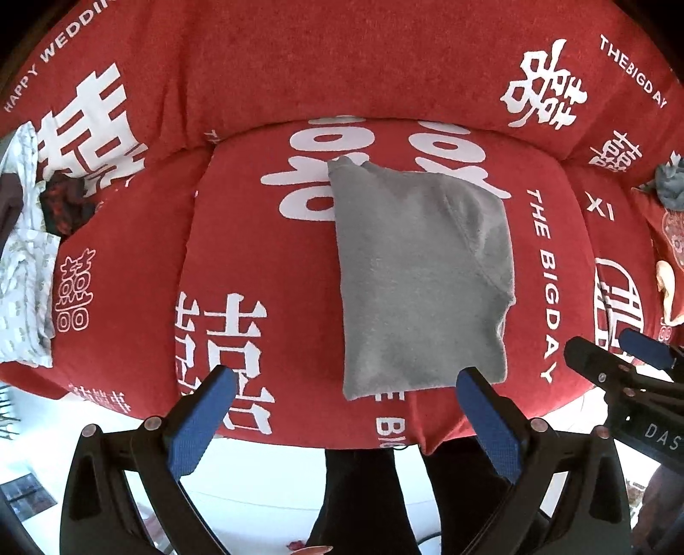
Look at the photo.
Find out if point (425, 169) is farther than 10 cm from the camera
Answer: yes
